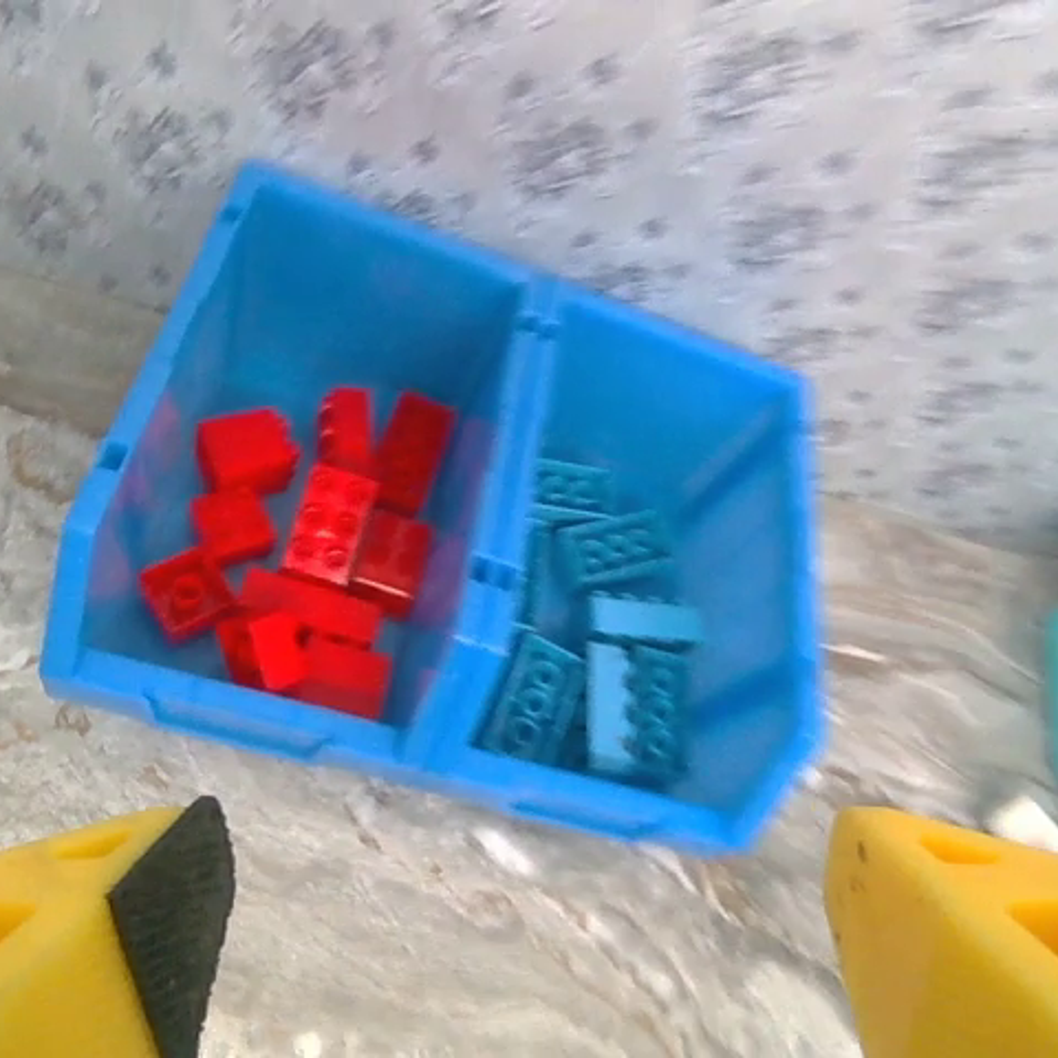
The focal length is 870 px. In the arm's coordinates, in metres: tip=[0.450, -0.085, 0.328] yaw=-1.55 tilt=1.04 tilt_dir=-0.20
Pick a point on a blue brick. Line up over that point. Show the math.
Blue brick: pixel (613, 549)
Where the gripper would land: (252, 1001)
Error right in the picture ≈ 0.158 m
Error up in the picture ≈ 0.224 m
Picture right, in the arm's axes = (cos(yaw), sin(yaw)) = (cos(-1.55), sin(-1.55)) = (0.021, -1.000)
Picture up, in the arm's axes = (-sin(yaw), cos(yaw)) = (1.000, 0.021)
Move = error right * picture right + error up * picture up = 0.158 * (0.021, -1.000) + 0.224 * (1.000, 0.021) = (0.227, -0.153) m
New position = tip + move = (0.450, -0.085) + (0.227, -0.153) = (0.677, -0.238) m
Length of the move = sqrt(0.227^2 + (-0.153)^2) = 0.274 m
Lined up already (within 0.02 m)? 0.274 >= 0.02, so no
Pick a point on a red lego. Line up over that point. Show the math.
Red lego: pixel (417, 430)
Where the gripper would land: (252, 1001)
Error right in the picture ≈ 0.042 m
Error up in the picture ≈ 0.271 m
Picture right, in the arm's axes = (cos(yaw), sin(yaw)) = (cos(-1.55), sin(-1.55)) = (0.021, -1.000)
Picture up, in the arm's axes = (-sin(yaw), cos(yaw)) = (1.000, 0.021)
Move = error right * picture right + error up * picture up = 0.042 * (0.021, -1.000) + 0.271 * (1.000, 0.021) = (0.272, -0.036) m
New position = tip + move = (0.450, -0.085) + (0.272, -0.036) = (0.722, -0.121) m
Length of the move = sqrt(0.272^2 + (-0.036)^2) = 0.274 m
Lined up already (within 0.02 m)? 0.274 >= 0.02, so no
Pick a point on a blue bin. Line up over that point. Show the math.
Blue bin: pixel (314, 292)
Where the gripper would land: (252, 1001)
Error right in the picture ≈ -0.025 m (measured in the arm's xy plane; from this camera angle, the point appears right of the landing spot)
Error up in the picture ≈ 0.318 m
Picture right, in the arm's axes = (cos(yaw), sin(yaw)) = (cos(-1.55), sin(-1.55)) = (0.021, -1.000)
Picture up, in the arm's axes = (-sin(yaw), cos(yaw)) = (1.000, 0.021)
Move = error right * picture right + error up * picture up = -0.025 * (0.021, -1.000) + 0.318 * (1.000, 0.021) = (0.317, 0.032) m
New position = tip + move = (0.450, -0.085) + (0.317, 0.032) = (0.767, -0.053) m
Length of the move = sqrt(0.317^2 + 0.032^2) = 0.319 m
Lined up already (within 0.02 m)? 0.319 >= 0.02, so no
